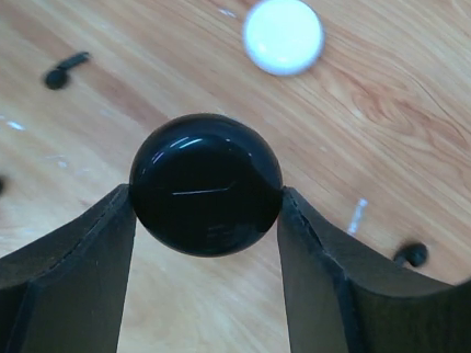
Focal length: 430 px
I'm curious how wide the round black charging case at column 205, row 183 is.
Approximately 4.7 centimeters
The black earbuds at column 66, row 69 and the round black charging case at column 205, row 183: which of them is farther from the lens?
The black earbuds
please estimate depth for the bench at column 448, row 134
Approximately 27.8 centimeters
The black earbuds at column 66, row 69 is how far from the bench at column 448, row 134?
Approximately 25.0 centimeters
